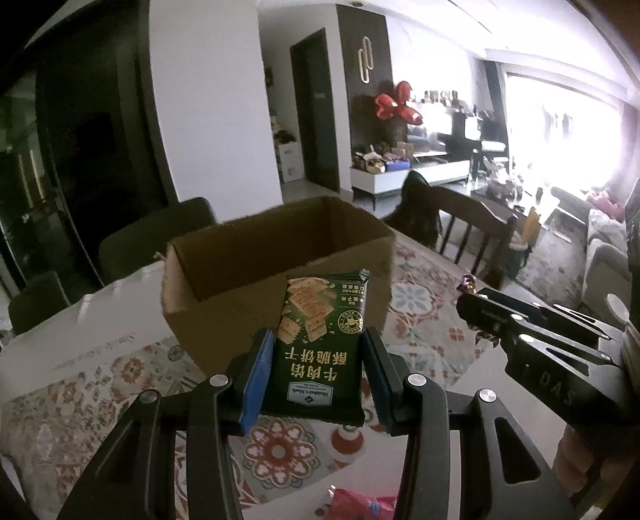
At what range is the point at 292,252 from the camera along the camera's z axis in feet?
1.166

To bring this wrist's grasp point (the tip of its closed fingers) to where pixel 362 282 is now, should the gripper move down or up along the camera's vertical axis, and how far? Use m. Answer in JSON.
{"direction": "up", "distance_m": 0.029}

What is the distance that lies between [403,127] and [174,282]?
2794 mm

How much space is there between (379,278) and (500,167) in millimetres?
2084

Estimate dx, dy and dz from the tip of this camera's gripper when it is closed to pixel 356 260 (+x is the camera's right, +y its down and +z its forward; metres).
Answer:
(0.036, -0.045, 0.090)

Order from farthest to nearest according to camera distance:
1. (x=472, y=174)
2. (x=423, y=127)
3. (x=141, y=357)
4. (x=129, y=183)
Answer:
(x=472, y=174)
(x=423, y=127)
(x=129, y=183)
(x=141, y=357)

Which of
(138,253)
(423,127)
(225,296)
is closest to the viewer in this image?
(225,296)

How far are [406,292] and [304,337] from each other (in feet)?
0.979

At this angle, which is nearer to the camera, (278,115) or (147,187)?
(147,187)

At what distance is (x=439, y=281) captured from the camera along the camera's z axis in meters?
0.390

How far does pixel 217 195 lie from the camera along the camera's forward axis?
1.238 m

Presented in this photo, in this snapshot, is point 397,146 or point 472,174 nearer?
point 397,146

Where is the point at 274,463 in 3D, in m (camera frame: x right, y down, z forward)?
(-0.043, 0.195, 0.192)

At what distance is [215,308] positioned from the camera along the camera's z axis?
0.184m

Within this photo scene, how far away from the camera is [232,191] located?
4.170ft

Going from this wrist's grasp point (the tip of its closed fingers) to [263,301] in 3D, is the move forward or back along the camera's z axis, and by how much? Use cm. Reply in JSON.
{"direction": "forward", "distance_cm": 7.0}

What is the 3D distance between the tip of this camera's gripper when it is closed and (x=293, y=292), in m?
0.028

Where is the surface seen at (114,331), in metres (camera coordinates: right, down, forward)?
(-0.400, 0.117, 0.354)

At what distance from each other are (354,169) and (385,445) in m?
2.476

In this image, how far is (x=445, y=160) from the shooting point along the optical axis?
105.32 inches

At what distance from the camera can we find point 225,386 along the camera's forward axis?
2.81 inches

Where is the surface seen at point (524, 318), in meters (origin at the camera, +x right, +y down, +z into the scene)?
(0.120, 0.027, 0.103)

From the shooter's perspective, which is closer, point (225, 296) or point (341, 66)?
point (225, 296)

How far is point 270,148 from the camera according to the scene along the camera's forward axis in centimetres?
125.3

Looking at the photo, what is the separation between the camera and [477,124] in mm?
2675

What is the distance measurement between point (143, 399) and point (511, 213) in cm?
204.5

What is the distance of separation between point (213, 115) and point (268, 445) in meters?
1.347
